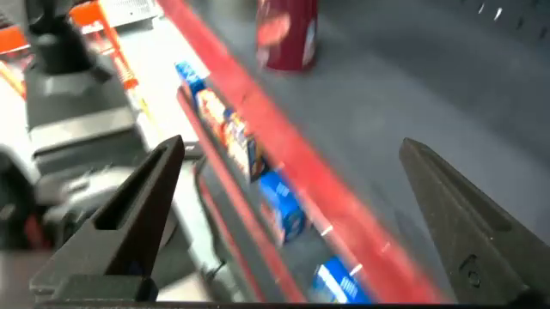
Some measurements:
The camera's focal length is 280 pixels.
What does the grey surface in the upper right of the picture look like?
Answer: a flat grey shelf with a red edge
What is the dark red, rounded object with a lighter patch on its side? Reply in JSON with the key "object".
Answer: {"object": "can"}
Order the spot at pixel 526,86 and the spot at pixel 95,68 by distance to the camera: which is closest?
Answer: the spot at pixel 526,86
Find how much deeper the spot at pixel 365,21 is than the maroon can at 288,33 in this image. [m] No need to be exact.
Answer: approx. 0.09 meters
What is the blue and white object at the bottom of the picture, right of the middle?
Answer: a small box
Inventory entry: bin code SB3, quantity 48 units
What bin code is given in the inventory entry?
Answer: SB3
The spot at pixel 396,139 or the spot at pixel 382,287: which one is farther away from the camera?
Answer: the spot at pixel 396,139
